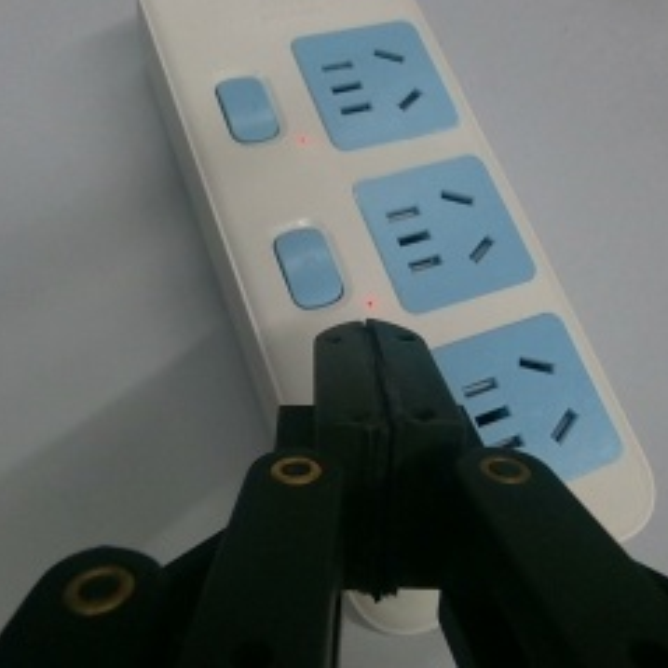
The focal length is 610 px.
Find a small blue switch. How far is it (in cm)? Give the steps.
Position in the image: (300, 244)
Edge pixels: (294, 229), (322, 305)
Size in pixels = √((322 - 294)² + (305 - 229)²) = 81 px
Real size ≈ 1.8 cm
Distance from the camera = focal length × real size / size in pixels = 610 × 1.8 / 81 = 13.6 cm
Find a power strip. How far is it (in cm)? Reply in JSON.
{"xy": [367, 224], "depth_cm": 13.4}
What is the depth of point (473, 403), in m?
0.12
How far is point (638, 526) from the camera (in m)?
0.12
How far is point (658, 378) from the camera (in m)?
0.17
